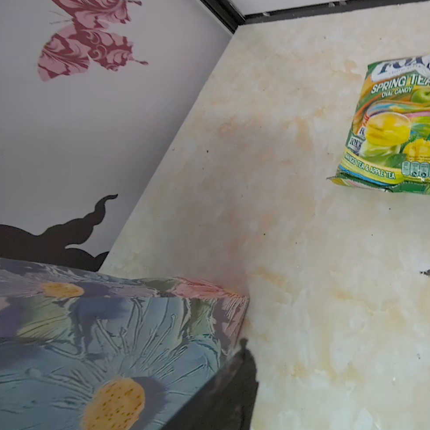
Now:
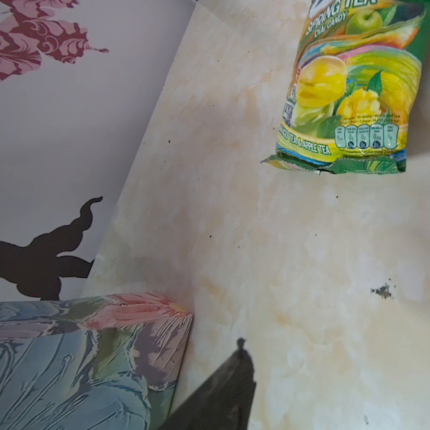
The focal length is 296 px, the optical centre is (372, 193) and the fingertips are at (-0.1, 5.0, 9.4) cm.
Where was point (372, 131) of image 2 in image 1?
out of view
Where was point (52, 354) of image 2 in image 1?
[164, 311]
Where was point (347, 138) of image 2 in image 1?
[411, 169]
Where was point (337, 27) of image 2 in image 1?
[404, 96]
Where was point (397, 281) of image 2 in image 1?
out of view
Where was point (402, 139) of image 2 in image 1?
out of view
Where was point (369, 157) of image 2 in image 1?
[427, 183]
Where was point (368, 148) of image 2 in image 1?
[427, 177]
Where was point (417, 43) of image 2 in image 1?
out of view
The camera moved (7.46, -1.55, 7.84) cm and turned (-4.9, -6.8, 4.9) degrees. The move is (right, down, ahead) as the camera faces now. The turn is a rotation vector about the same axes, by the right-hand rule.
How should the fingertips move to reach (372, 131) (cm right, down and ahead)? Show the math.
Match in image 1: out of view, so can't triangulate
Depth by eye ≈ 15.6 cm
Right of the camera ≈ 0.0 cm
Down from the camera ≈ -3.1 cm
Offset = (right, down, depth) - fingertips = (0.0, -3.1, 15.6) - (-0.1, 5.0, 9.4) = (0.1, -8.1, 6.2) cm
If I closed now, would that point be between the fingertips? no
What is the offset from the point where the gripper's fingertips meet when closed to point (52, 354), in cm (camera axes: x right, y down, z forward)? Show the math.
Match in image 1: (164, 311)
Lens distortion: small
With the camera's turn undone = (164, 311) rotated by (4.9, 6.8, -4.9) degrees = (226, 290)
Disparity in x = 226 - 52 = 174 px
Pixels from centre = 226 - 372 = -146 px
Depth = (focal length × move right - pixels from centre × move ahead) / disparity = (296 × 7.46 - (-146) × 7.84) / 174 = (2208.16 - (-1144.64)) / 174 = 3352.8 / 174 = 19.3 cm
Right of the camera ≈ -20.9 cm
Down from the camera ≈ 9.9 cm
Offset = (right, down, depth) - fingertips = (-20.9, 9.9, 19.3) - (-0.1, 5.0, 9.4) = (-20.8, 4.9, 9.9) cm
If I closed now, would that point be between the fingertips? no
